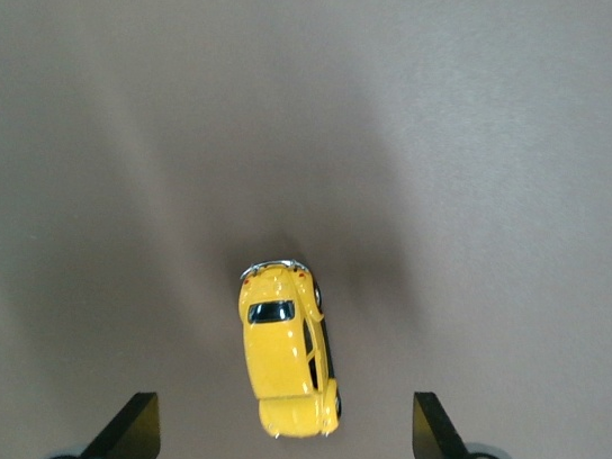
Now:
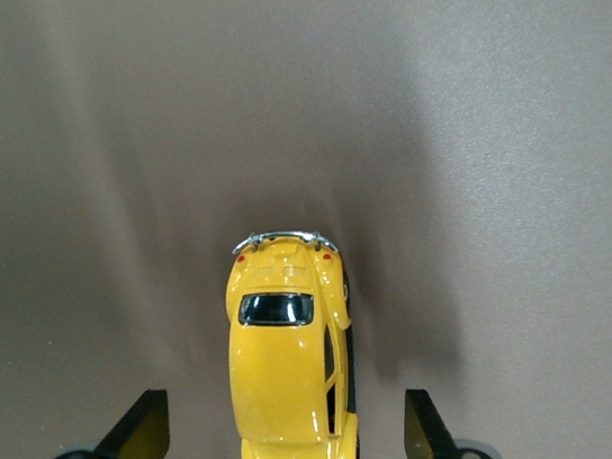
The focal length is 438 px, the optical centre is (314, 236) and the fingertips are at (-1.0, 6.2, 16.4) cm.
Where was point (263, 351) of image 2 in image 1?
[266, 341]
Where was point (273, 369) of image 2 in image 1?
[273, 351]
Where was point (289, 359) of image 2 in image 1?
[283, 344]
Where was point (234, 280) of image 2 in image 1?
[243, 296]
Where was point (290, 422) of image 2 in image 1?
[288, 386]
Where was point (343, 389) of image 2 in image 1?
[321, 361]
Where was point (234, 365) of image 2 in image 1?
[248, 351]
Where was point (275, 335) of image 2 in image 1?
[272, 329]
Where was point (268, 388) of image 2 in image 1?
[271, 365]
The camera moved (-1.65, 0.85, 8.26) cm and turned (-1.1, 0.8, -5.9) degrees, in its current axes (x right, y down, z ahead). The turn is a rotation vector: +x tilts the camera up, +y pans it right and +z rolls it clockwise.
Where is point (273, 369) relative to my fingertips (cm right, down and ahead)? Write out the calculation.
Same point in image 1: (273, 351)
Lens distortion: small
Without the rotation = (273, 351) rotated by (1.1, -0.8, 5.9) degrees = (256, 337)
Shift in y = 337 - 369 = -32 px
Pixels from centre = 337 - 236 = 101 px
Depth = (focal length · move down - pixels from centre · move ahead) / shift = (438 · 0.85 - 101 · 8.26) / (-32) = (372.3 - 834.26) / (-32) = -461.96 / (-32) = 14.4 cm
Right of the camera = (x - centre x) · depth / focal length = (273 - 314) · 14.4 / 438 = -1.3 cm
Down from the camera = (y - centre y) · depth / focal length = (369 - 236) · 14.4 / 438 = 4.4 cm
From the fingertips = (right, down, depth) - fingertips = (-1.3, 4.4, 14.4) - (-1.0, 6.2, 16.4) = (-0.3, -1.8, -2.0) cm
Between the fingers? no
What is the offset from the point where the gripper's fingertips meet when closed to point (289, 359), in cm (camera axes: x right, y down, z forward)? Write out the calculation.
Same point in image 1: (283, 344)
Lens distortion: small
Without the rotation = (283, 344) rotated by (1.1, -0.8, 5.9) degrees = (267, 331)
Shift in y = 331 - 359 = -28 px
Pixels from centre = 331 - 236 = 95 px
Depth = (focal length · move down - pixels from centre · move ahead) / shift = (438 · 0.85 - 95 · 8.26) / (-28) = (372.3 - 784.7) / (-28) = -412.4 / (-28) = 14.7 cm
Right of the camera = (x - centre x) · depth / focal length = (289 - 314) · 14.7 / 438 = -0.8 cm
Down from the camera = (y - centre y) · depth / focal length = (359 - 236) · 14.7 / 438 = 4.1 cm
From the fingertips = (right, down, depth) - fingertips = (-0.8, 4.1, 14.7) - (-1.0, 6.2, 16.4) = (0.2, -2.1, -1.7) cm
Between the fingers? no
